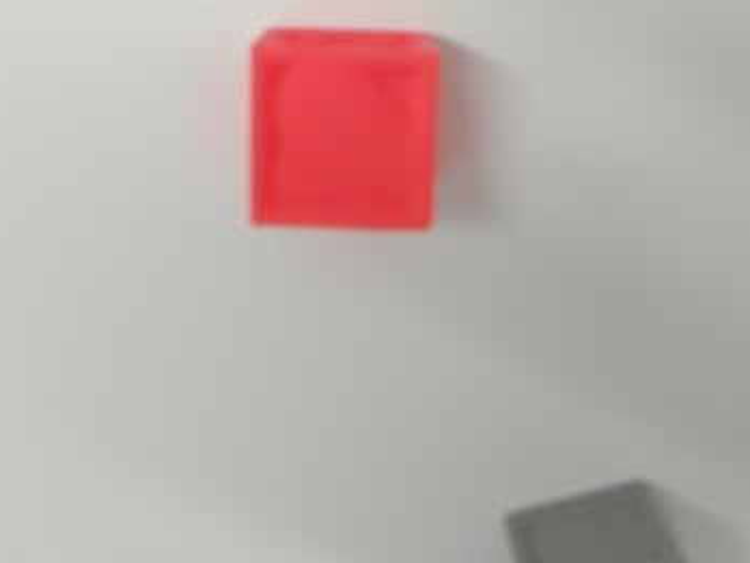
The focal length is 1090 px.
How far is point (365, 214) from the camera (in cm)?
32.1
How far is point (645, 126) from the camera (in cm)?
36.7
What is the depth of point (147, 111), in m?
0.366
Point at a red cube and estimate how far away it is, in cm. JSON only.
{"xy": [341, 98], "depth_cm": 31.2}
